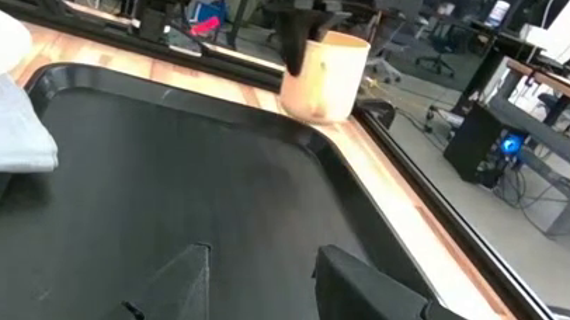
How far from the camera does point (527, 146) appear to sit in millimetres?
3460

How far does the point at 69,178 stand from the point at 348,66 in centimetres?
30.1

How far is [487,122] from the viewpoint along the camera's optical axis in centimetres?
346.7

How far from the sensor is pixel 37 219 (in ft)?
0.97

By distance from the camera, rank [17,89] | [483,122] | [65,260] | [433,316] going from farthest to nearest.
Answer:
[483,122] > [17,89] > [65,260] > [433,316]

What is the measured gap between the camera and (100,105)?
19.16 inches

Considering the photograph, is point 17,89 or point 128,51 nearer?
point 17,89

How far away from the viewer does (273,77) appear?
30.71 inches

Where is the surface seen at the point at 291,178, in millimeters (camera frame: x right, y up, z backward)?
(5, -21, -505)

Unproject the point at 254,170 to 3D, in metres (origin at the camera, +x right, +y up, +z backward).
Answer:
(-0.034, -0.012, -0.489)

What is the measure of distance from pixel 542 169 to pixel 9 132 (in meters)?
3.60

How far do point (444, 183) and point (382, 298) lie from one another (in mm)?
3351

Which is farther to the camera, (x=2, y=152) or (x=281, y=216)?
(x=281, y=216)

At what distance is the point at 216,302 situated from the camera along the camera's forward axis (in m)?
0.30

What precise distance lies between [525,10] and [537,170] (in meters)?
1.34

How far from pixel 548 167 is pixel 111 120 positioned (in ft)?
11.41

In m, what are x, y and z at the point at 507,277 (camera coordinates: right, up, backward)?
(0.210, -0.113, -0.453)

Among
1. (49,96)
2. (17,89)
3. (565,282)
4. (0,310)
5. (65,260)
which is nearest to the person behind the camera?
(0,310)

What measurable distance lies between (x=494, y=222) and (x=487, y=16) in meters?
1.90

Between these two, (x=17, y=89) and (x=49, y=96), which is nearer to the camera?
(x=17, y=89)

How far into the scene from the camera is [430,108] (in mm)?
4522

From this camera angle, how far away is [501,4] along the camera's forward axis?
393.6 centimetres

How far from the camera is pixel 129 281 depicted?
0.28 m
